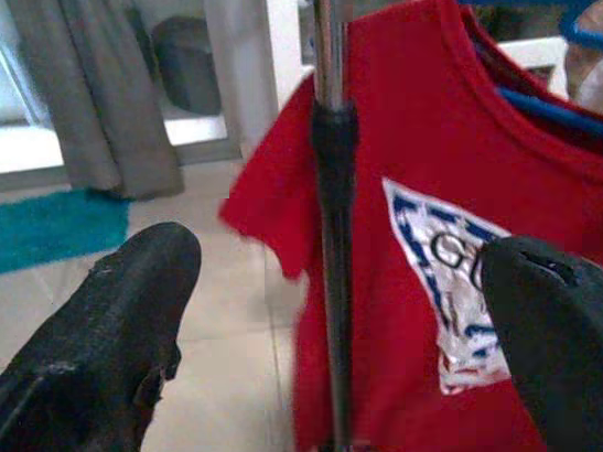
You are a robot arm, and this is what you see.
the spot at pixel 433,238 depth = 35 cm.
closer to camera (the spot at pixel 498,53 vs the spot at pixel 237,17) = The spot at pixel 498,53.
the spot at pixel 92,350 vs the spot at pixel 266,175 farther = The spot at pixel 266,175.
